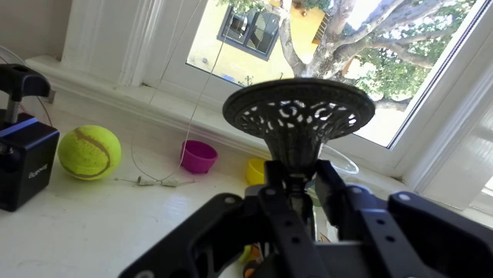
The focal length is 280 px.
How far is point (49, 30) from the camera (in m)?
0.426
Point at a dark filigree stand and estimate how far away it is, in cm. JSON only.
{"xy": [296, 143], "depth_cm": 14.8}
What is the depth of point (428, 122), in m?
0.616
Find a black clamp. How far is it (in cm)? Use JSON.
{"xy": [24, 162], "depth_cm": 23.8}
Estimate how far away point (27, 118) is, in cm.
26.3
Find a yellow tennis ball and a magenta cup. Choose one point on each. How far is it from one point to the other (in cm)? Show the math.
Yellow tennis ball: pixel (89, 152), depth: about 30.4 cm
Magenta cup: pixel (198, 156), depth: about 47.5 cm
Offset in the image plane: about 8.9 cm
Depth offset = 47.5 - 30.4 = 17.1 cm
Distance = sqrt(offset in the image plane^2 + depth offset^2) = sqrt(8.9^2 + 17.1^2) = 19.3 cm
